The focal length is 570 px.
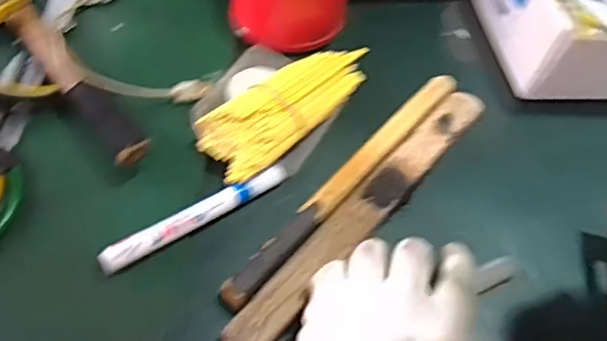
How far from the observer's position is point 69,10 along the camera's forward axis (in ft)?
1.645

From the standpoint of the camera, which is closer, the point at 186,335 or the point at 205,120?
the point at 186,335

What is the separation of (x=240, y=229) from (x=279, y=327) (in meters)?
0.087

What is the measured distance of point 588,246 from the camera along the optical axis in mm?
455

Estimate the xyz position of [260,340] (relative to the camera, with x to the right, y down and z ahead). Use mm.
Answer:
(-29, 103, 365)

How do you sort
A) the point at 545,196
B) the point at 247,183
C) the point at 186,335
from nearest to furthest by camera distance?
the point at 186,335, the point at 247,183, the point at 545,196

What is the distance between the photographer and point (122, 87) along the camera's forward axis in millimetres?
439

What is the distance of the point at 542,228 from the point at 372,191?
0.431ft

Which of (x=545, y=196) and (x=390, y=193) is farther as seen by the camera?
(x=545, y=196)

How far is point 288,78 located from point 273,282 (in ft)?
0.541

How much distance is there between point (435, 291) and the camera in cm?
35.2

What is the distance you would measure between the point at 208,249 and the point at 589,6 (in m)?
0.435

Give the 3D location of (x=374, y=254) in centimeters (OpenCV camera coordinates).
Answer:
(3.9, 4.9, 36.2)

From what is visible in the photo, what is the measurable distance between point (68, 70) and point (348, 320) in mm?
280

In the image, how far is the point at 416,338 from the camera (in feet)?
1.071

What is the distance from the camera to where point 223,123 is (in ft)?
1.385

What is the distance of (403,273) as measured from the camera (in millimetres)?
350

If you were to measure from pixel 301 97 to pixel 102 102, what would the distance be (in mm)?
158

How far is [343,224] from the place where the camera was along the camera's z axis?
40.7cm

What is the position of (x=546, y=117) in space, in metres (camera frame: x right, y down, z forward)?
(0.194, -0.047, 0.506)

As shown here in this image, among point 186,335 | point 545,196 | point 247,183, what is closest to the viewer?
point 186,335

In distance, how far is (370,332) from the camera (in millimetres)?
335

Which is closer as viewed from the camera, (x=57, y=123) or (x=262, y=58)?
(x=57, y=123)
